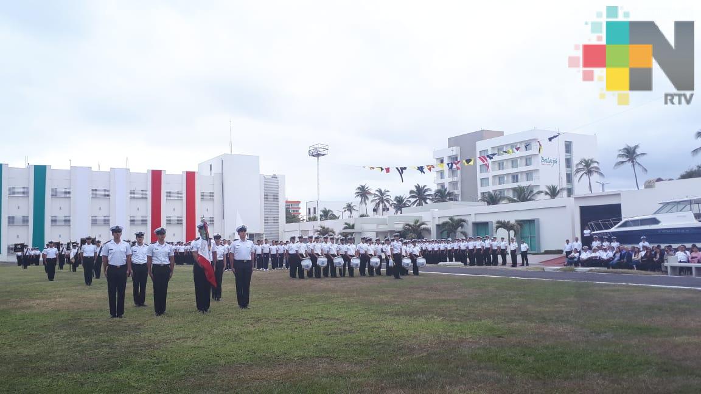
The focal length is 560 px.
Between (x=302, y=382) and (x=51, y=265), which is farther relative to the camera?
(x=51, y=265)

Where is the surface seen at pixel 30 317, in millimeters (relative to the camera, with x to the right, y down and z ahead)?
(-6945, 2610, 12250)

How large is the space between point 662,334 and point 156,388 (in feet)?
24.0

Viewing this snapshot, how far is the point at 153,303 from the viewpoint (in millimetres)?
14445

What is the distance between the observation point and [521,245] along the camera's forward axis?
33656 mm

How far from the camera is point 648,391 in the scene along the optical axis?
18.5ft

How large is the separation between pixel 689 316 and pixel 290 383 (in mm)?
7975

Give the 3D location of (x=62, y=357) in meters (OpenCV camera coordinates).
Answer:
(-4.02, 2.25, 7.88)

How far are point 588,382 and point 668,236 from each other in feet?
82.8

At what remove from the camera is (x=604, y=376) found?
6266 millimetres

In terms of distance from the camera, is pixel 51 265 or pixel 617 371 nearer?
pixel 617 371

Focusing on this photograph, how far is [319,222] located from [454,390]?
66724 millimetres

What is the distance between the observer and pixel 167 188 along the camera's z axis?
199ft

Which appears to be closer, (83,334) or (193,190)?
(83,334)

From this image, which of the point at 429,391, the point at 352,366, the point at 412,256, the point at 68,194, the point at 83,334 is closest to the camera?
the point at 429,391

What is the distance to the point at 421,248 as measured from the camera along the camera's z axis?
121 feet

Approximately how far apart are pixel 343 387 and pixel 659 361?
3916 mm

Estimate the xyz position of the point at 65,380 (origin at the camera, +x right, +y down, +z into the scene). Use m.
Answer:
(-3.35, 2.16, 6.63)

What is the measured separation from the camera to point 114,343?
891 centimetres

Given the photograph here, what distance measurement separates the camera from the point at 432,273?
25.8m

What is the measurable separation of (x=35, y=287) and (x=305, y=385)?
18581 mm

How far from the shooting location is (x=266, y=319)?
11070 millimetres

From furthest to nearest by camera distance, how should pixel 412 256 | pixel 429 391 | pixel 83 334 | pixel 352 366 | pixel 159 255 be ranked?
pixel 412 256
pixel 159 255
pixel 83 334
pixel 352 366
pixel 429 391
